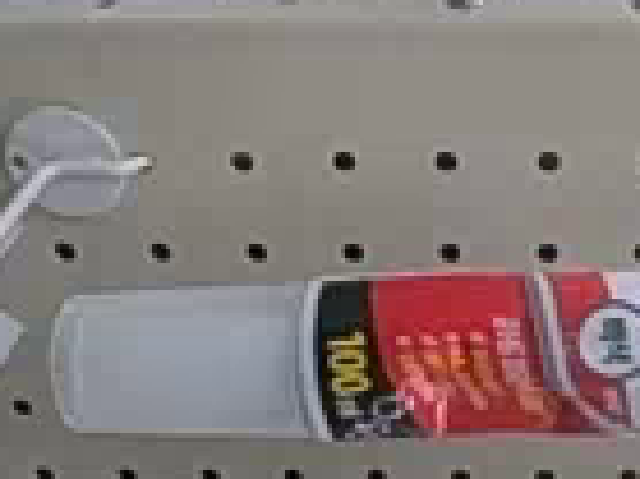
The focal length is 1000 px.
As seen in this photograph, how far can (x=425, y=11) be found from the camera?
0.274 meters

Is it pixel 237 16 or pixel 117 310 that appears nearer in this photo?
pixel 117 310

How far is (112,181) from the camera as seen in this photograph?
30.4 cm

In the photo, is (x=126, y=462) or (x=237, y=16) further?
(x=126, y=462)

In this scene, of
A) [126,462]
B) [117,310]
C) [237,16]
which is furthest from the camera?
[126,462]

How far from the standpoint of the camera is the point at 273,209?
30.2 cm

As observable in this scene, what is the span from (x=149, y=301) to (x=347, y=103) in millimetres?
93

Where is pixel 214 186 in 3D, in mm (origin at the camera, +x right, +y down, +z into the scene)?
(-29, -15, 302)

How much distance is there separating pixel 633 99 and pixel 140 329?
0.143m

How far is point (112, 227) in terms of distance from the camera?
0.314 m

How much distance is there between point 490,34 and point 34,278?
0.520 ft

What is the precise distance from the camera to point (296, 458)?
1.130 ft

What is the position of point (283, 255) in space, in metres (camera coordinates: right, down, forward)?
(-0.010, 0.005, 0.308)

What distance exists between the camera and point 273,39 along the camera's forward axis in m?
0.279

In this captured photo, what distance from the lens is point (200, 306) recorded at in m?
0.213

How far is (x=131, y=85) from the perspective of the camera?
0.293m

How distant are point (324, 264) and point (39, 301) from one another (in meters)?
0.091

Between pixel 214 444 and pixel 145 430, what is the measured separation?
0.132 metres

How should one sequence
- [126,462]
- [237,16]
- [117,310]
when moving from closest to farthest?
[117,310] → [237,16] → [126,462]

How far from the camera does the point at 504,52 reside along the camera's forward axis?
0.268 m

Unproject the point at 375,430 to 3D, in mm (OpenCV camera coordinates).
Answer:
(11, 39, 204)
